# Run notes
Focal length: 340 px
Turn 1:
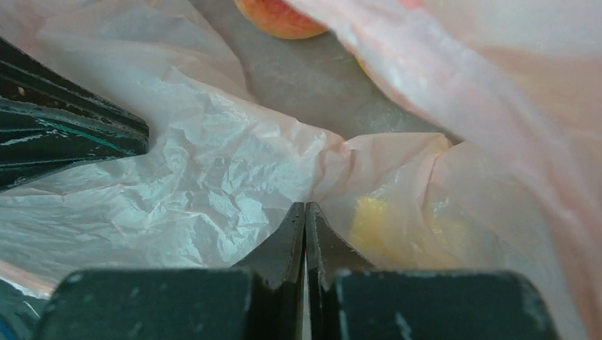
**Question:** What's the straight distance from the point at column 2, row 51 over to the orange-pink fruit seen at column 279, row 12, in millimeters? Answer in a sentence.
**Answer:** As the crow flies, the point at column 2, row 51 to the orange-pink fruit seen at column 279, row 12 is 115 millimetres.

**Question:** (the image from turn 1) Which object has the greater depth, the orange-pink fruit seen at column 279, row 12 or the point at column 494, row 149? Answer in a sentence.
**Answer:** Between the orange-pink fruit seen at column 279, row 12 and the point at column 494, row 149, the greater distance from the camera belongs to the orange-pink fruit seen at column 279, row 12.

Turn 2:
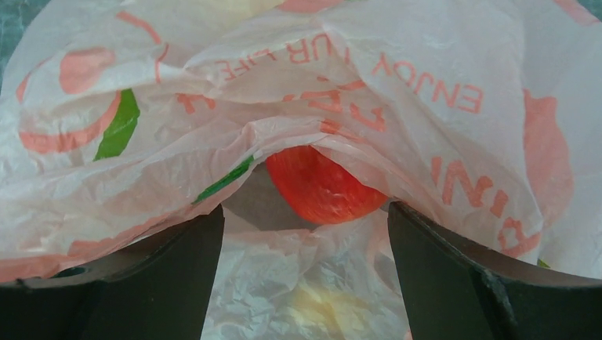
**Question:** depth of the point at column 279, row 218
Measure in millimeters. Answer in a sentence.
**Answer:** Measured from the camera, the point at column 279, row 218 is 208 millimetres away.

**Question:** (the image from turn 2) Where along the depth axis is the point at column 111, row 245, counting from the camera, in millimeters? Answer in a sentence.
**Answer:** The point at column 111, row 245 has a depth from the camera of 146 millimetres.

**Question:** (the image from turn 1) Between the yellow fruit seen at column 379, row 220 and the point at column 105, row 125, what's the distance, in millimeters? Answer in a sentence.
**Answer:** The 3D distance between the yellow fruit seen at column 379, row 220 and the point at column 105, row 125 comes to 120 millimetres.

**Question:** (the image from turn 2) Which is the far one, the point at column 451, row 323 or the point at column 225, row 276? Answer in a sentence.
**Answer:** Looking at the point at column 451, row 323 and the point at column 225, row 276, the one further back is the point at column 225, row 276.

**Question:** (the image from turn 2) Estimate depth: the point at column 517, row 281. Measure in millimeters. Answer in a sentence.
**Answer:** In camera coordinates, the point at column 517, row 281 has a depth of 60 millimetres.

